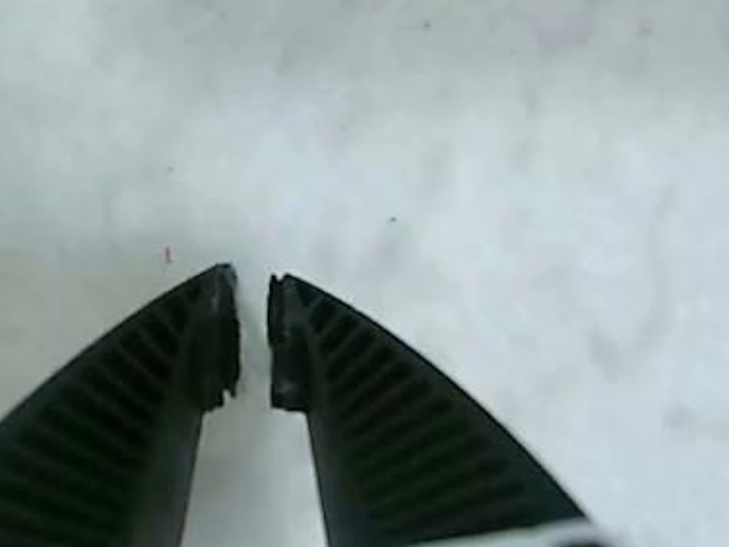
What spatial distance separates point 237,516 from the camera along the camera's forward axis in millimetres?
155

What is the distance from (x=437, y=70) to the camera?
15.8cm

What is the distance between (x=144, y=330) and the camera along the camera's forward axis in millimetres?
117

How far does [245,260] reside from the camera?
15.4 centimetres

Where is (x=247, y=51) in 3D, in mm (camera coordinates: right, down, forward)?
(-21, -41, 156)

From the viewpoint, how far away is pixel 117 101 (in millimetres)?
154

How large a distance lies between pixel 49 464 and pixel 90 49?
8.8cm

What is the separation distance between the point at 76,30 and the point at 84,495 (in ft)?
0.313

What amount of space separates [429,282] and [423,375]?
0.046m

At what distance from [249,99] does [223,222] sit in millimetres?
23

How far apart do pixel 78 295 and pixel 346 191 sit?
0.166 ft

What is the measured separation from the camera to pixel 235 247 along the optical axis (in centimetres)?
15.4

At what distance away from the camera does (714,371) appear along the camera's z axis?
157 millimetres

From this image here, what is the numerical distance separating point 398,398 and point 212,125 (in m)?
0.070

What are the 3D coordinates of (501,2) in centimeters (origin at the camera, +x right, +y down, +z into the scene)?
(2.5, -5.0, 16.0)

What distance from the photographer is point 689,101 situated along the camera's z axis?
6.30 inches

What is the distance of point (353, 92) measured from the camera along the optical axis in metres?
0.157

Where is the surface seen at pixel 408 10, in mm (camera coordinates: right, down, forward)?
(8, -48, 158)
